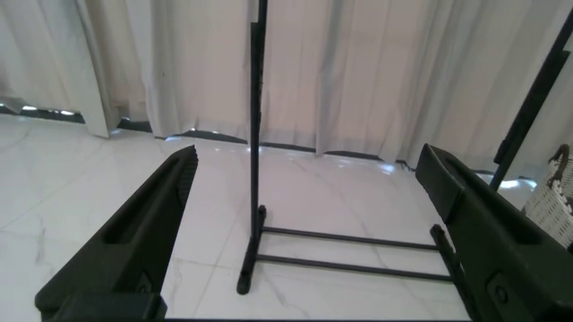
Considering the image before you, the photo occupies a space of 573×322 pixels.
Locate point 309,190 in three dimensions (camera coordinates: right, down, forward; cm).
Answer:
(11.5, 13.3, 138.0)

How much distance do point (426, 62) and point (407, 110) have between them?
0.801 ft

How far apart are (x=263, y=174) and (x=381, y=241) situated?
647 millimetres

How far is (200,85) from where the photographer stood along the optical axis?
1.604 m

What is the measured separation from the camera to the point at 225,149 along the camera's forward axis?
64.95 inches

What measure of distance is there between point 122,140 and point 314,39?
47.25 inches

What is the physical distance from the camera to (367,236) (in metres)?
1.143

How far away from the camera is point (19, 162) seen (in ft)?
4.563

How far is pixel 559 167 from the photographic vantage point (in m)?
0.689

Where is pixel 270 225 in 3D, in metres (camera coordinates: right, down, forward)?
(-0.056, 0.251, 1.158)

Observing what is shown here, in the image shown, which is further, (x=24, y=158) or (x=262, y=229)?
(x=24, y=158)

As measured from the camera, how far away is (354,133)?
5.392 feet

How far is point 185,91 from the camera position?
163.7 cm

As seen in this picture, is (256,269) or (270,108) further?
(270,108)

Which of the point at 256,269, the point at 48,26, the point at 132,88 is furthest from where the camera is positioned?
the point at 132,88

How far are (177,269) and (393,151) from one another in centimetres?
122.5

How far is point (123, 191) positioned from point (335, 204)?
3.074ft

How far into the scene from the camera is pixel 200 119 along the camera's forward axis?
172.8cm

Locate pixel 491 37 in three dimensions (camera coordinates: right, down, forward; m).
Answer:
(0.928, -0.566, 1.290)

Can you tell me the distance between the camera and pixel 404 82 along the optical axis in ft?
4.770

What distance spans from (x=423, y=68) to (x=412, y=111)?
0.217 m

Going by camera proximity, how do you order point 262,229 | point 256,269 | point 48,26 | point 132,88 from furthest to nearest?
point 132,88 → point 48,26 → point 262,229 → point 256,269

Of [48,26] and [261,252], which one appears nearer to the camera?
[261,252]
